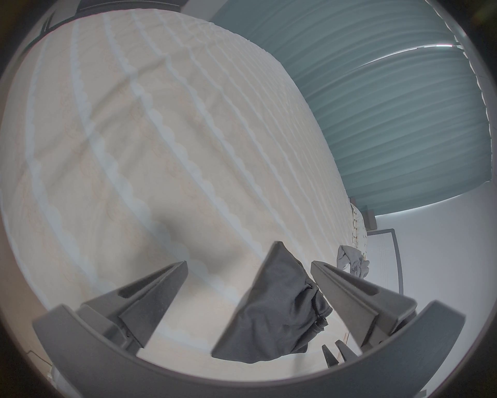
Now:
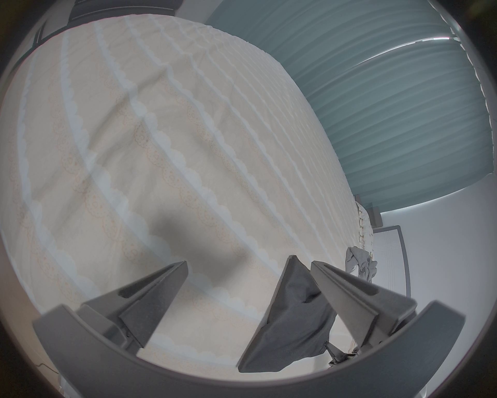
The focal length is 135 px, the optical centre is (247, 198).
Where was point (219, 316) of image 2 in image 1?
[194, 291]
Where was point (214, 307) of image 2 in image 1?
[189, 280]
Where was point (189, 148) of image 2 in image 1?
[179, 126]
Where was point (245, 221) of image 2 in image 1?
[229, 198]
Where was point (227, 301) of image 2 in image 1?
[205, 277]
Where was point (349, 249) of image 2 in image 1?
[341, 247]
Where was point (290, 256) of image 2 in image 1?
[276, 242]
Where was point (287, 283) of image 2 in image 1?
[271, 268]
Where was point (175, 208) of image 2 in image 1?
[160, 176]
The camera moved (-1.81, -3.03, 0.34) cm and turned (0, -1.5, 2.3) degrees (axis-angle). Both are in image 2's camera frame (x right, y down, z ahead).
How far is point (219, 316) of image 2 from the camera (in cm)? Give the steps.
Same point in image 1: (194, 291)
Lens distortion: too large to triangulate
Depth ≈ 12.3 cm
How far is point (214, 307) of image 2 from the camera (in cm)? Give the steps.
Same point in image 1: (189, 280)
Lens distortion: too large to triangulate
Depth ≈ 12.3 cm
